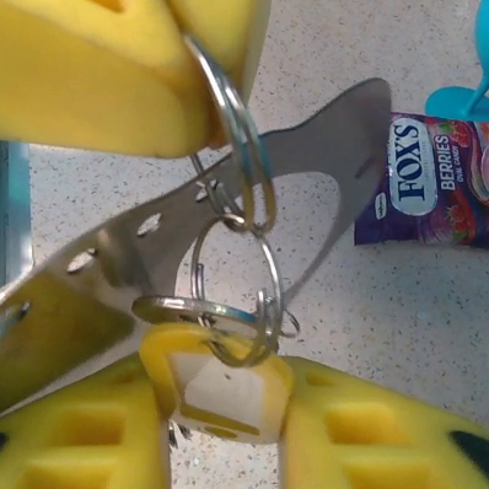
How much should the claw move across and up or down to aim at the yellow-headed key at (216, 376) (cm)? 0.2 cm left and 1.2 cm up, roughly.
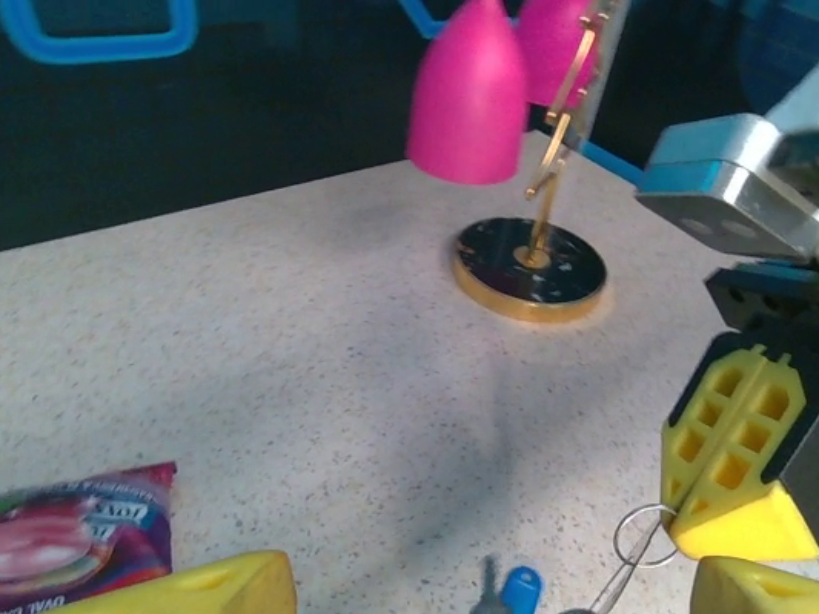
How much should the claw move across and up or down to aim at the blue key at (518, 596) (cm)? 1.5 cm right and 20.3 cm down, roughly.
